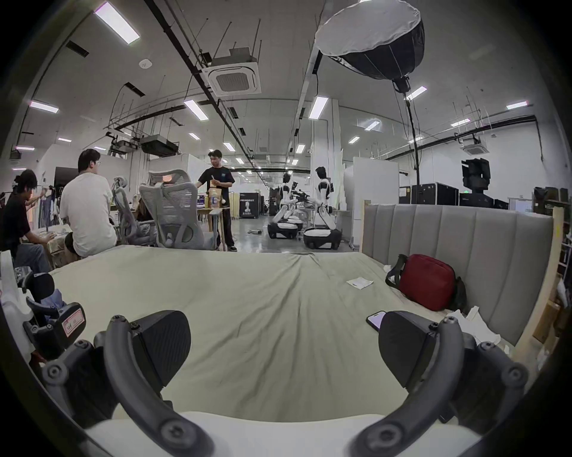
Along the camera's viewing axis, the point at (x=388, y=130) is 5.781 meters out.
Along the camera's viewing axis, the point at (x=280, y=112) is 5.709 meters out.
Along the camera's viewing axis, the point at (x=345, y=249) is 3.071 meters out.
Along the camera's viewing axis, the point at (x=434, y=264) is 0.431 meters out.
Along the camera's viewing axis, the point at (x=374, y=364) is 0.252 meters out.
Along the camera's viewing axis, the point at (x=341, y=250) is 2.982 meters out.
